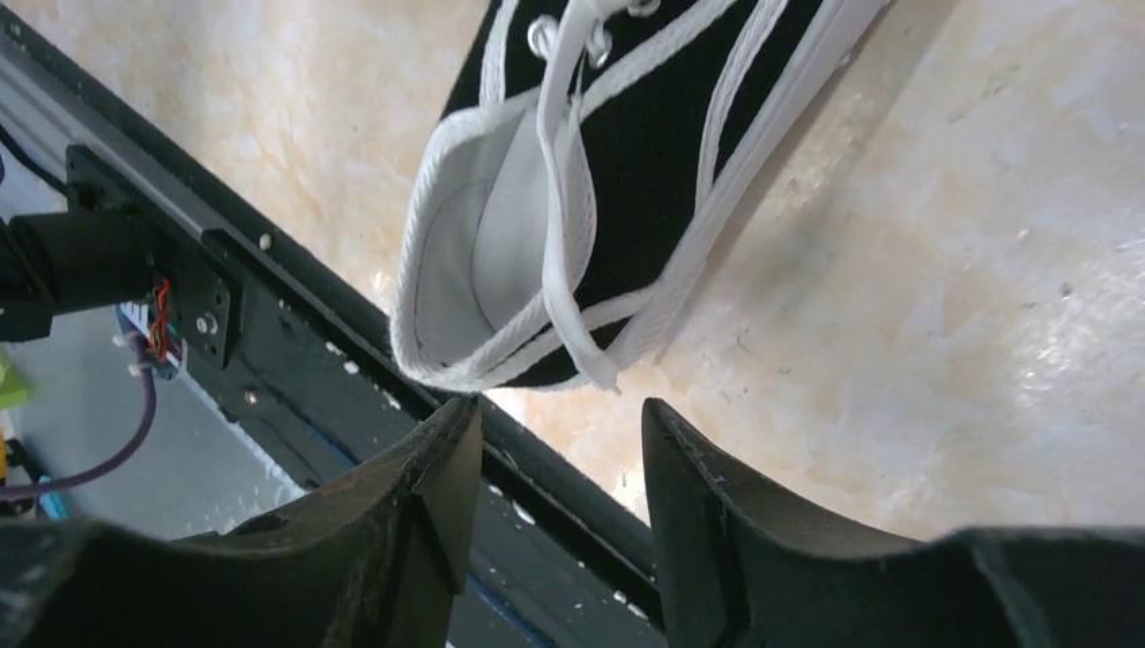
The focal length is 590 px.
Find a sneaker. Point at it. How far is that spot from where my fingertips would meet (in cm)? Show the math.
Where the fingertips would meet: at (557, 408), depth ≈ 14.9 cm
Sneaker: at (625, 104), depth ≈ 13.9 cm
Ahead = object depth - fingertip depth = 13.9 - 14.9 = -1.0 cm
Right of the fingertips ≈ 1.7 cm
Down from the fingertips ≈ -7.4 cm
Total distance = √(ahead² + right² + down²) = √((-1.0)² + 1.7² + (-7.4)²) = 7.7 cm
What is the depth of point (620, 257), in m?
0.154
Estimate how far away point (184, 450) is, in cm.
46.1
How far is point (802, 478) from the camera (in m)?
0.206
